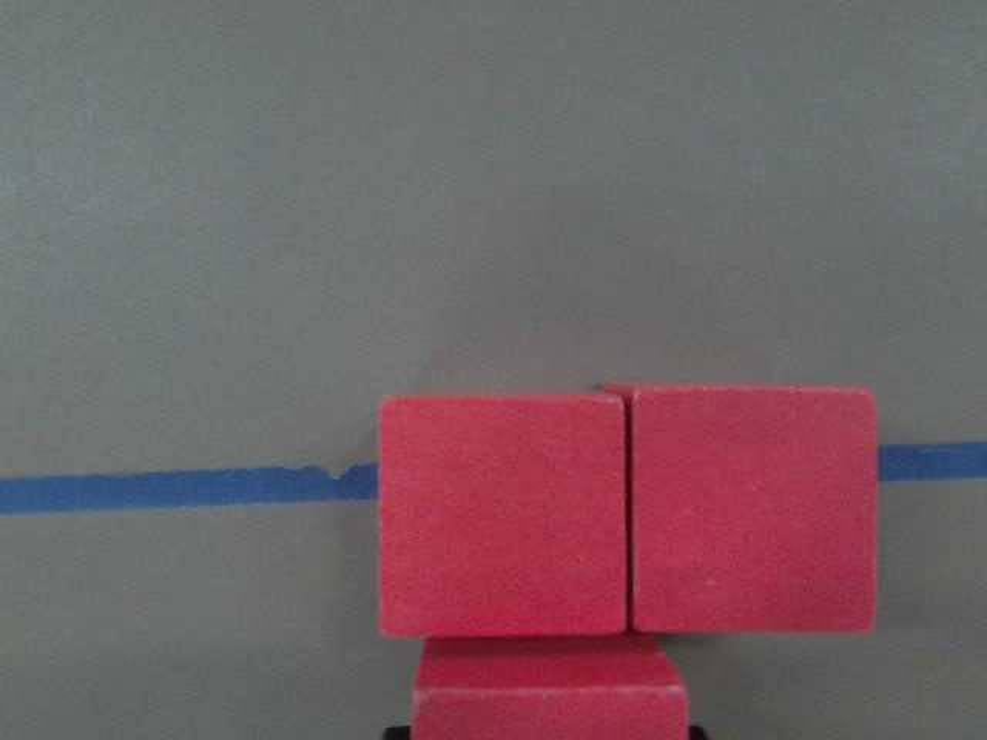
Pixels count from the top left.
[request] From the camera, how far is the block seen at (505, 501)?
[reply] 147 mm
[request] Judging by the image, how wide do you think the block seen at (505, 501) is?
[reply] 50 mm
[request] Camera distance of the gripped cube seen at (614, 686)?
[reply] 134 mm
